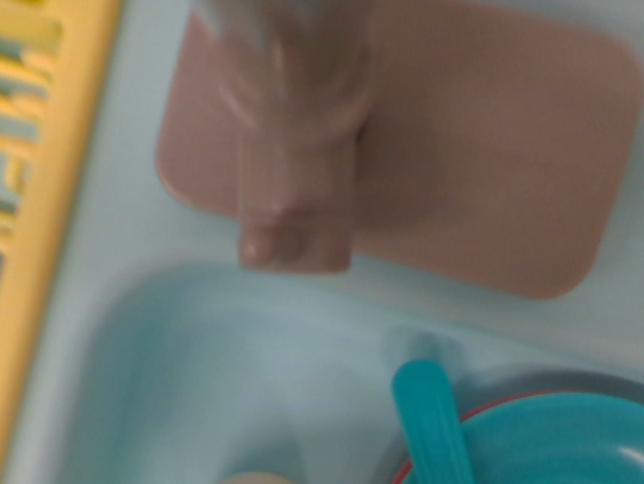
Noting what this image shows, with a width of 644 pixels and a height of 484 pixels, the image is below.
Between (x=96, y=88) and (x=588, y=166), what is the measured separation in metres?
0.094

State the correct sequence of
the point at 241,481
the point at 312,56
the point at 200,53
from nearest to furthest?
the point at 312,56, the point at 200,53, the point at 241,481

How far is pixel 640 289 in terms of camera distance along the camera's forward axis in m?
0.189

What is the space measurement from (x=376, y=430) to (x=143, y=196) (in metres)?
0.103

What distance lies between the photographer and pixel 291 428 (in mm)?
249

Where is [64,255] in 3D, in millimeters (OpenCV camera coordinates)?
(-52, 3, 183)

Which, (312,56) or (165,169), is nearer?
(312,56)

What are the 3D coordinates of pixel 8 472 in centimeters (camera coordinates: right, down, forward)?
(-6.4, 4.7, 18.4)

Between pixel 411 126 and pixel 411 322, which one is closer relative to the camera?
pixel 411 126

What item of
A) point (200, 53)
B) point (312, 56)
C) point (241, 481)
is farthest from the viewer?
point (241, 481)

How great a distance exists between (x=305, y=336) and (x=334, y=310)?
0.011 meters

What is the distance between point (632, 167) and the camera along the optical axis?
0.187 metres

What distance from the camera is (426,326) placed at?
249 mm

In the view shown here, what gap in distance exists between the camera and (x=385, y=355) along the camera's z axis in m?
0.249

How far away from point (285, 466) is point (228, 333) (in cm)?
4.0

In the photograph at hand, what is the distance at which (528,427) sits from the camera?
242mm

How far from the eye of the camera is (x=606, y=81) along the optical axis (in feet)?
0.567

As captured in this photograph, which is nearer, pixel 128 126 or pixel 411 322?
pixel 128 126

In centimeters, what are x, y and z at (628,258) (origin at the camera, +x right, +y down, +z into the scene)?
(6.0, 0.3, 18.8)

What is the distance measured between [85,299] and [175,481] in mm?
84

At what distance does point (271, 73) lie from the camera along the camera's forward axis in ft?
0.388

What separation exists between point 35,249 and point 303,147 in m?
0.073

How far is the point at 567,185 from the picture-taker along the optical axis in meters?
0.173
